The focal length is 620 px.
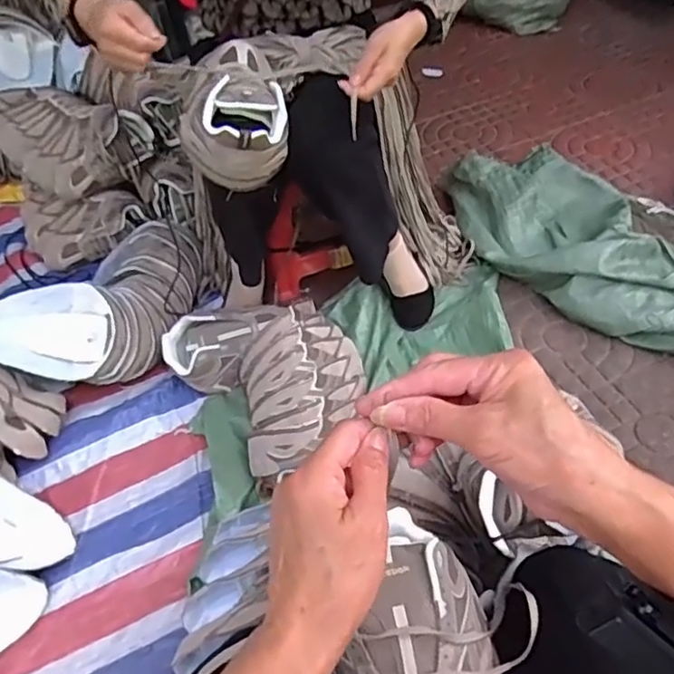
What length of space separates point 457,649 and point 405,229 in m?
0.798

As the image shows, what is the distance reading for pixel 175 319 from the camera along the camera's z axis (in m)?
1.190

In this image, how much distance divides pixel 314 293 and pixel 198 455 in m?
0.438

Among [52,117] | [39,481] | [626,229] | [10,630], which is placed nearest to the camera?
[10,630]

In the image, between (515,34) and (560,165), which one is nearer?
(560,165)

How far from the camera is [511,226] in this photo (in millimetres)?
1316

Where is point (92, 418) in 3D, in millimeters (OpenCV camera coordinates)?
(-449, 149, 1131)

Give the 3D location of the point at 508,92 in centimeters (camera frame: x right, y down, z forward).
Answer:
(49.5, -70.4, 177.4)

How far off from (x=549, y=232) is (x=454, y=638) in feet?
3.411

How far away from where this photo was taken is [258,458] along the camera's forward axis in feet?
3.136

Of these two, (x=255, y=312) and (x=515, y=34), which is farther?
(x=515, y=34)

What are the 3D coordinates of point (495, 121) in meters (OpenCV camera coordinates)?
(0.435, -0.588, 1.682)

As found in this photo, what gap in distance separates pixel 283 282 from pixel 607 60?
1275mm

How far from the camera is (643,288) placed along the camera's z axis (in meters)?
1.167

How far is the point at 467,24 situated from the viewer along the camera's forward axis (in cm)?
201.3

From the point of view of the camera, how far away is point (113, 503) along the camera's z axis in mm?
1032

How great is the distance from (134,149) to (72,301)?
39.7 cm

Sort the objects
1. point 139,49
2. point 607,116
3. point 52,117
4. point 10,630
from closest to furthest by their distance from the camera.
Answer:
point 139,49 < point 10,630 < point 52,117 < point 607,116

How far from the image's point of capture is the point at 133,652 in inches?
33.85

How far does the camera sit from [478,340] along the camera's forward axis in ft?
3.802

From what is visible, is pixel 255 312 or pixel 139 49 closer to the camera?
pixel 139 49

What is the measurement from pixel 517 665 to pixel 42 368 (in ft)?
2.887

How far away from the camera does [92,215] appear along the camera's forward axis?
4.468ft
